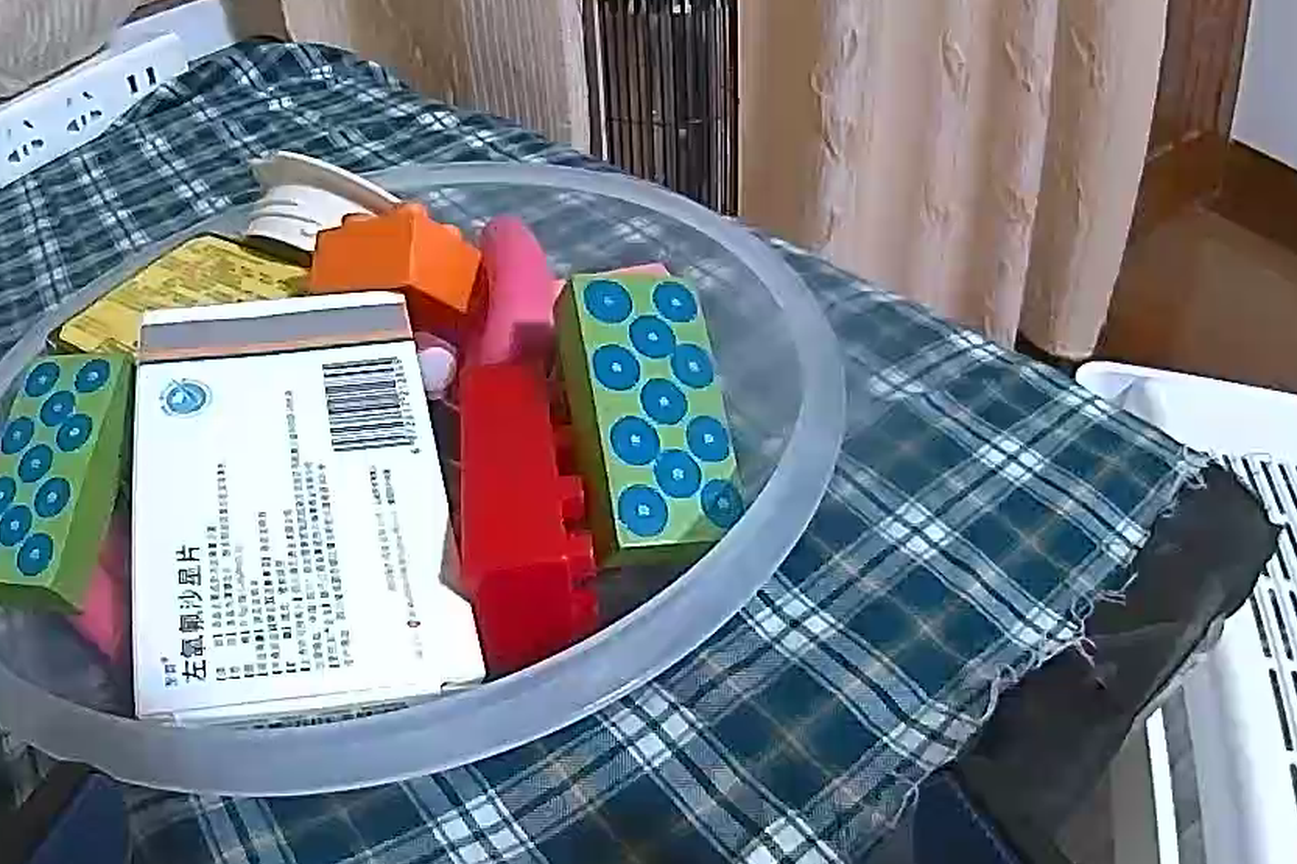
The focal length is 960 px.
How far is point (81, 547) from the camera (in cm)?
19.1
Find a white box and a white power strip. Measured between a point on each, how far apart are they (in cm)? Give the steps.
White box: pixel (291, 514), depth ~ 18.1 cm
White power strip: pixel (58, 114), depth ~ 48.4 cm
Offset in the image plane ~ 32.1 cm
Depth offset = 48.4 - 18.1 = 30.3 cm
Straight-line distance = sqrt(offset in the image plane**2 + depth offset**2) = sqrt(32.1**2 + 30.3**2) = 44.1 cm
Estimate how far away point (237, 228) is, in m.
0.297
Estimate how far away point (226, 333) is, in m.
0.207
